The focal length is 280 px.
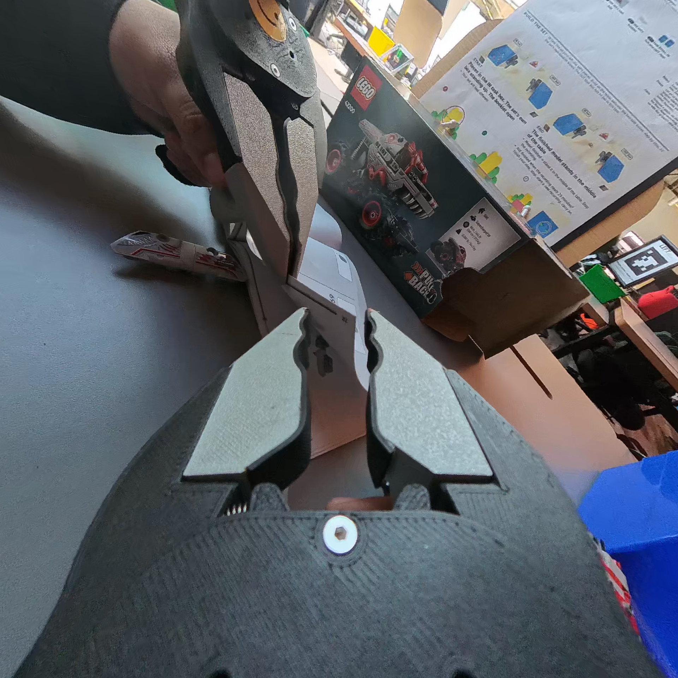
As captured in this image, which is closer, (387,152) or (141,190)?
(141,190)

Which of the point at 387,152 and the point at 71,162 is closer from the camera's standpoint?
the point at 71,162

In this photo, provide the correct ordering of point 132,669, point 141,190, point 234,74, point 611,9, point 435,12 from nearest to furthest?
point 132,669, point 234,74, point 141,190, point 611,9, point 435,12

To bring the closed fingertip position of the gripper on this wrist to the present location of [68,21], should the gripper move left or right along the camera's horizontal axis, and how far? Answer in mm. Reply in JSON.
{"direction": "left", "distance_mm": 151}

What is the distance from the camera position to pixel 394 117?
30.4 cm

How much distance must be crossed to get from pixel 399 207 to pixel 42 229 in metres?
0.308

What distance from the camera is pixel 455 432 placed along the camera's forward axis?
73 mm

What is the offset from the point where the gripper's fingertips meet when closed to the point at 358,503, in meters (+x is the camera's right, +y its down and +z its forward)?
(0.014, 0.122, 0.035)

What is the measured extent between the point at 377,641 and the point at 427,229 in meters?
0.340

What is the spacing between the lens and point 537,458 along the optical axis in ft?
0.219

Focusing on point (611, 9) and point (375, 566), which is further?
point (611, 9)

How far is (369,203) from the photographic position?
13.85 inches

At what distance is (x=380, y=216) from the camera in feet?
1.143

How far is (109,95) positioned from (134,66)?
0.117 feet

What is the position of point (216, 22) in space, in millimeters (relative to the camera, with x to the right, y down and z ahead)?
(-56, -145, 131)

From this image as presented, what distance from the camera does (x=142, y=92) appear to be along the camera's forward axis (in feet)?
0.574

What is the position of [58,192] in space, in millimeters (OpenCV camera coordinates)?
(-186, -97, 189)

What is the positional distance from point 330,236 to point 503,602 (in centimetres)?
31.1

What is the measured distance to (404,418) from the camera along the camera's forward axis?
0.252 ft

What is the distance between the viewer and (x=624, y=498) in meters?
0.298

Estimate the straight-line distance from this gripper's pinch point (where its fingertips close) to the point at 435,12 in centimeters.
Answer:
230.5

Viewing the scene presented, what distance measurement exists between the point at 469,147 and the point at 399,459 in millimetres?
477

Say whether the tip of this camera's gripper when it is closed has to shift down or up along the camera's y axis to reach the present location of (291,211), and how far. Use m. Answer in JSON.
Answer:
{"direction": "up", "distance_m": 0.062}

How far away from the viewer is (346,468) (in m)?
0.199

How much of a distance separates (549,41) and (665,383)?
2.077 m

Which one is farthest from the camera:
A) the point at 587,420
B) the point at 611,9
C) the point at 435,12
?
the point at 435,12

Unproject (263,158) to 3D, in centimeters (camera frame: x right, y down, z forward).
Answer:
(-4.0, -9.5, 15.0)
